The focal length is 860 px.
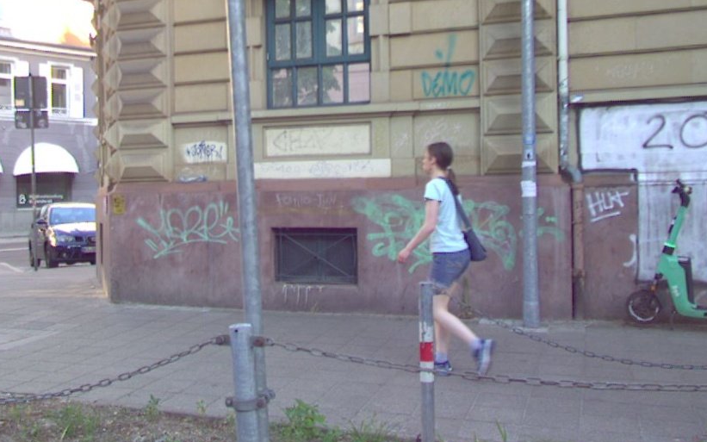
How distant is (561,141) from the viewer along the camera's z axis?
26.3 ft

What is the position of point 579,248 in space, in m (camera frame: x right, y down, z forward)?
(1.95, 0.24, 7.98)

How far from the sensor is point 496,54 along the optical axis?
8087 mm

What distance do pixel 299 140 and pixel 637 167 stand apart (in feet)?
10.2

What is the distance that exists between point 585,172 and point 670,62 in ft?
3.77

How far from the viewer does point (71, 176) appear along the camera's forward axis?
38.7 meters

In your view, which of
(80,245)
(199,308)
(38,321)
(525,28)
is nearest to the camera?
(525,28)

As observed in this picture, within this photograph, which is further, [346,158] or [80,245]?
[80,245]

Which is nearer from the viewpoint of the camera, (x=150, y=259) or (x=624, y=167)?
(x=624, y=167)

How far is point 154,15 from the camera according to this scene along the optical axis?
891 centimetres

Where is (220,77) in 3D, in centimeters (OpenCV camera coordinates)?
(-140, -147, 890)

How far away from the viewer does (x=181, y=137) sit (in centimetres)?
908

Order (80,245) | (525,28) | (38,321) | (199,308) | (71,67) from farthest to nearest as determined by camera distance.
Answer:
(71,67), (80,245), (199,308), (38,321), (525,28)

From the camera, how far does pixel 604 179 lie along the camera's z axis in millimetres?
7975

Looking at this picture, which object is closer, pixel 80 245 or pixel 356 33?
pixel 356 33

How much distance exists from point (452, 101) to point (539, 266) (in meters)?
1.71

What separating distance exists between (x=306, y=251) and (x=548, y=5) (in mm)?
3197

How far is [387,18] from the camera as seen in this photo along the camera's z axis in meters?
8.38

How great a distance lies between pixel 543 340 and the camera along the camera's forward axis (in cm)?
711

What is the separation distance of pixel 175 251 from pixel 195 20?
7.88 ft

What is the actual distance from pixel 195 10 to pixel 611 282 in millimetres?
4862

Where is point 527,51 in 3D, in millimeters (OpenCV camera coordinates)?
(1475, -1433, 7704)

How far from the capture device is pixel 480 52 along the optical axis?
8228mm
